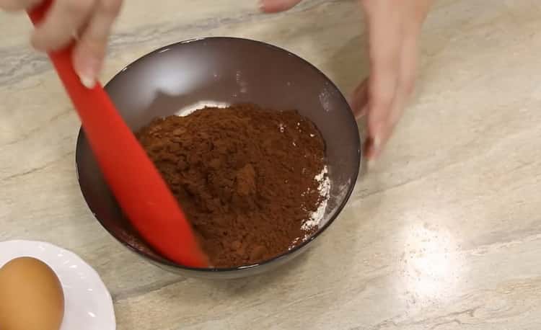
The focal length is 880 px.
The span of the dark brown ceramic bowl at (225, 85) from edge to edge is 170 mm.
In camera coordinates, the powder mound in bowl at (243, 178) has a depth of 511 mm.
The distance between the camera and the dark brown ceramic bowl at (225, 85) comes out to 567 mm.
